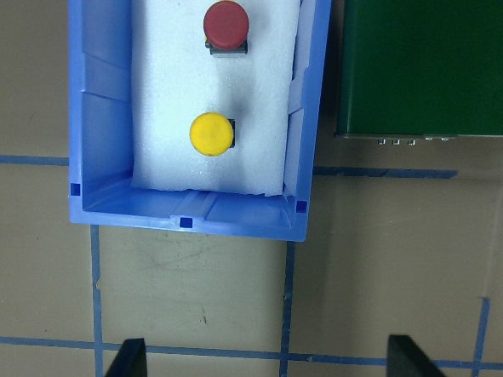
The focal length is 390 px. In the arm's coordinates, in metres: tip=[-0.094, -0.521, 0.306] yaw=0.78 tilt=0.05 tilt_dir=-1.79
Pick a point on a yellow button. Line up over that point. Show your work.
Yellow button: at (210, 134)
Spot straight below the gripper: (256, 217)
Error right in the image ≈ -0.039 m
Error up in the image ≈ 0.094 m
Image right, in the arm's axes = (cos(yaw), sin(yaw)) = (cos(0.78), sin(0.78)) = (0.711, 0.703)
Image up, in the arm's axes = (-sin(yaw), cos(yaw)) = (-0.703, 0.711)
Move = error right × image right + error up × image up = -0.039 × (0.711, 0.703) + 0.094 × (-0.703, 0.711) = (-0.094, 0.039) m
Target = tip + move = (-0.094, -0.521) + (-0.094, 0.039) = (-0.188, -0.482) m
Length of the move = √((-0.094)² + 0.039²) = 0.102 m
Lined up before moving (within 0.02 m)? 0.102 ≥ 0.02, so no
